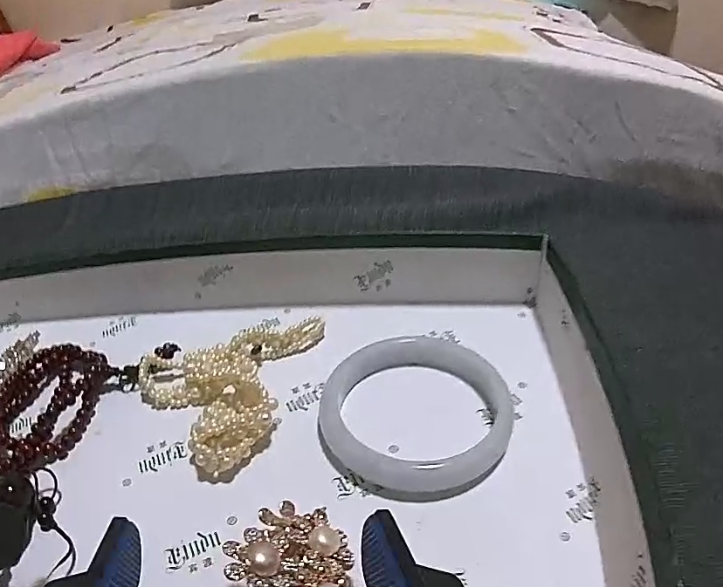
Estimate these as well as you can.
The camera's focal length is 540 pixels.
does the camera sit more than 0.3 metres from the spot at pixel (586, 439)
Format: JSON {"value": false}
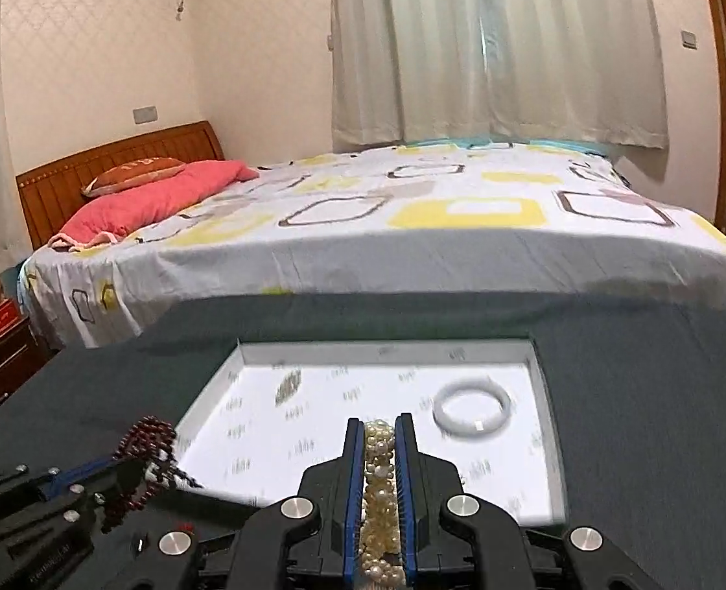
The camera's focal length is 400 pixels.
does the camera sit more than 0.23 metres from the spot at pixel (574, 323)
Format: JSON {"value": true}
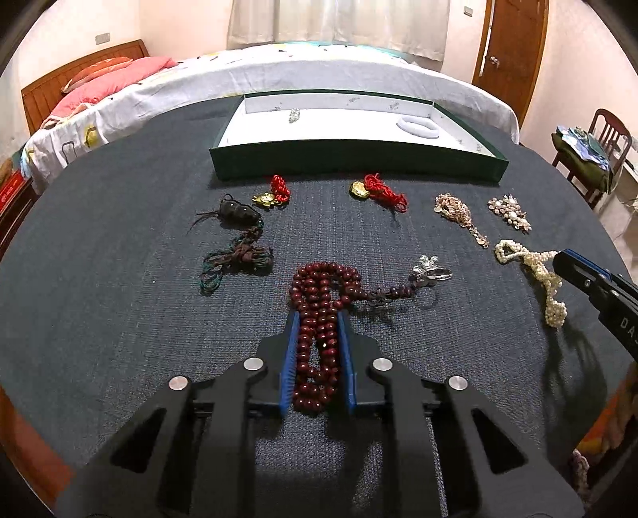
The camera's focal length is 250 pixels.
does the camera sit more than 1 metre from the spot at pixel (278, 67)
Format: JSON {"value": false}
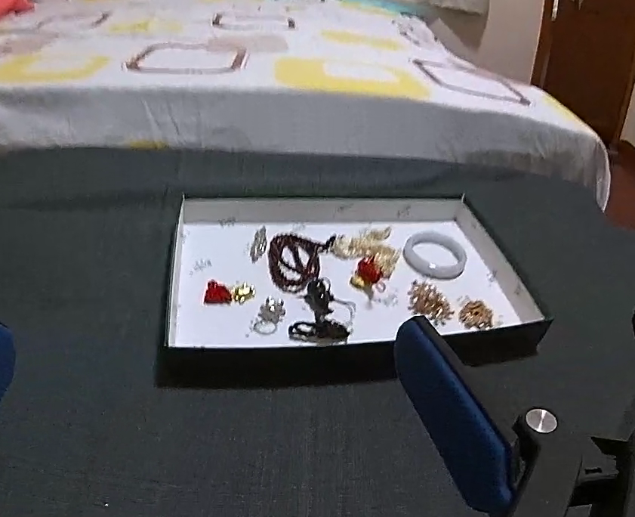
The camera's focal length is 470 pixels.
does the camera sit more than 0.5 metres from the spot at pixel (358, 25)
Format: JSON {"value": true}
